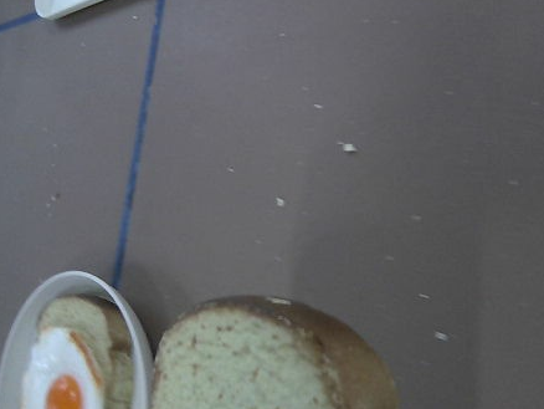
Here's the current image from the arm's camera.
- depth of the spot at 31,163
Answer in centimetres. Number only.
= 58.2
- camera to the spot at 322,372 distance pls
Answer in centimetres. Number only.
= 14.1
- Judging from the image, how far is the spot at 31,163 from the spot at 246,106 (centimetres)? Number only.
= 28.9
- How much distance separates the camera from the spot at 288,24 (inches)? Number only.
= 15.2
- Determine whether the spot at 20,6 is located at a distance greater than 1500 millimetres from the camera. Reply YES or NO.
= NO
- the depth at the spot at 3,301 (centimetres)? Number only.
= 57.0
